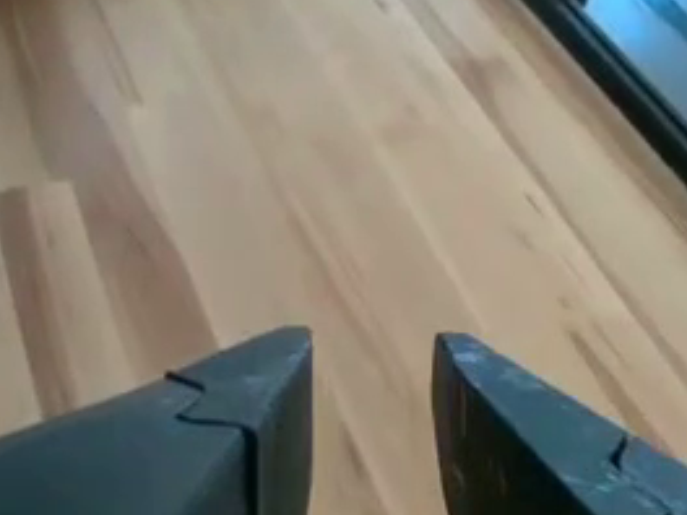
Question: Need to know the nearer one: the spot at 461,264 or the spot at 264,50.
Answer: the spot at 461,264

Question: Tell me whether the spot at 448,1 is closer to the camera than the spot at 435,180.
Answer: no

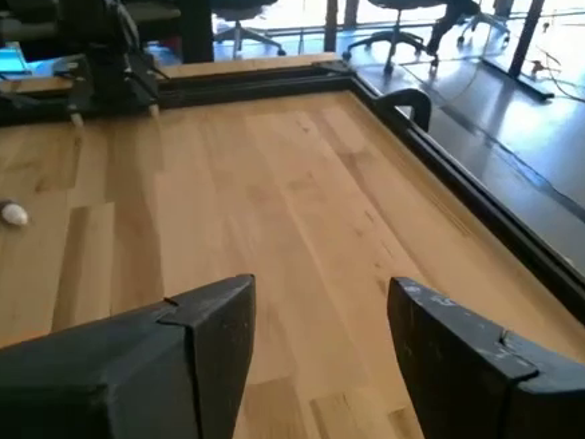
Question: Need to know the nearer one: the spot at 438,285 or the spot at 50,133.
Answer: the spot at 438,285

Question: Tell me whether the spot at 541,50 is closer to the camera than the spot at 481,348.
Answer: no

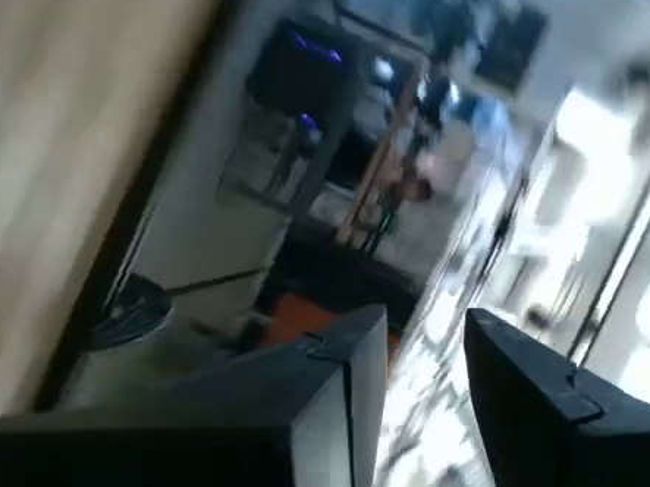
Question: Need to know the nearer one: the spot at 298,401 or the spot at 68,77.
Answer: the spot at 298,401

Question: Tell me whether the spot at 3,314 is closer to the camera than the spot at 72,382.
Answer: yes

